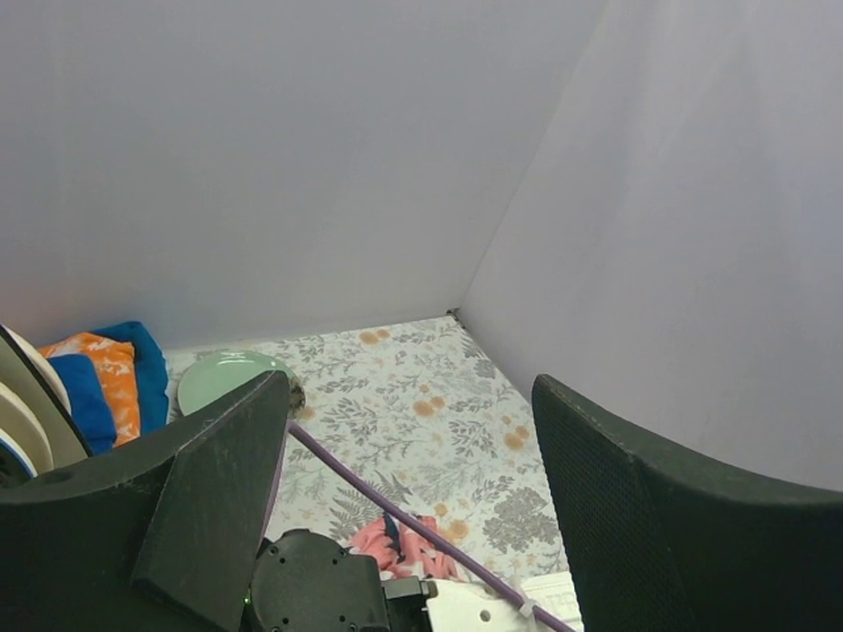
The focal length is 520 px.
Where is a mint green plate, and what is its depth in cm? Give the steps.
Position in the image: (220, 371)
Opposite edges: (178, 390), (278, 360)
Apparent size = √((278 - 178)² + (390 - 360)²) = 104 px
Real size ≈ 17.4 cm
Distance = focal length × real size / apparent size = 520 × 17.4 / 104 = 87.0 cm
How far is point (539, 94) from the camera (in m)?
0.956
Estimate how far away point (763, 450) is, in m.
0.780
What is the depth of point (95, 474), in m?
0.074
